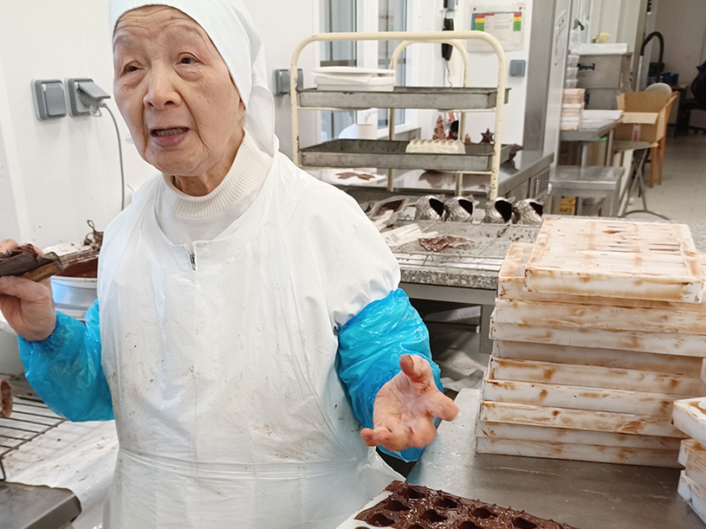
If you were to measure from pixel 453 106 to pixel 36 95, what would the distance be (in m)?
1.40

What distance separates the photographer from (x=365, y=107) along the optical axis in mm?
2480

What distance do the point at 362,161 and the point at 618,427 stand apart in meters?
1.70

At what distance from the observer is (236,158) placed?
1.05 metres

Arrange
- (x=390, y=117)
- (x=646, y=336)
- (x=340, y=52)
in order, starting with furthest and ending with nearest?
(x=340, y=52)
(x=390, y=117)
(x=646, y=336)

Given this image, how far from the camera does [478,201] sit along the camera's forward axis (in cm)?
279

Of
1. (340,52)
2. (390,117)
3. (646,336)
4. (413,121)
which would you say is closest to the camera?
(646,336)

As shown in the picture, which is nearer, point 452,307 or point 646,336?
point 646,336

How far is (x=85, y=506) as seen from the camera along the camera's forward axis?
136 centimetres

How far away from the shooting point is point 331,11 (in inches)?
157

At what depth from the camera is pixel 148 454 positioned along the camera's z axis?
107 cm

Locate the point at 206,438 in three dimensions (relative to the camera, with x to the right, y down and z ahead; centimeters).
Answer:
(-24, 28, 101)

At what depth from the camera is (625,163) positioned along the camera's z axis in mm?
6556

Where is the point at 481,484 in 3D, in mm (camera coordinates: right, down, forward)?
(204, 350, 1004)

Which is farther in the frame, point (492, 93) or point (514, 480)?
point (492, 93)

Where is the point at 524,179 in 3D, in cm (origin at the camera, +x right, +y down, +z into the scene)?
(87, -43, 321)

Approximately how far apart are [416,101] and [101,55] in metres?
1.11

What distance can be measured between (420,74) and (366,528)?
4772 millimetres

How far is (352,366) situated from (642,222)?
734mm

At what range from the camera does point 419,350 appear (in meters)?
1.01

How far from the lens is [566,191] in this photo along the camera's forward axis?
12.8ft

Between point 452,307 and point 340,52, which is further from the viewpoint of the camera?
point 340,52

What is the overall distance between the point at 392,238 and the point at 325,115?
2.19 m
